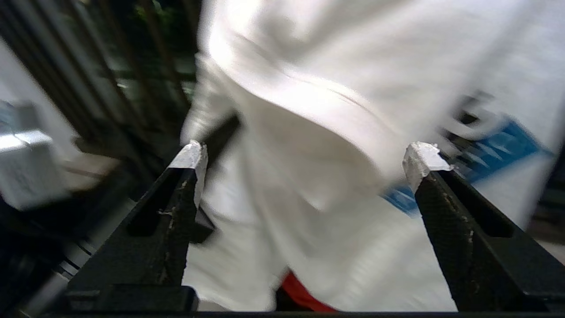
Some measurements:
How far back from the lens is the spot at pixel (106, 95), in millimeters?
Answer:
1105 millimeters
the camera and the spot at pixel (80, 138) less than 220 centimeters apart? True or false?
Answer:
true
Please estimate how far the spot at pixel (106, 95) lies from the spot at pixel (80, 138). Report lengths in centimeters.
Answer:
40.2 centimeters
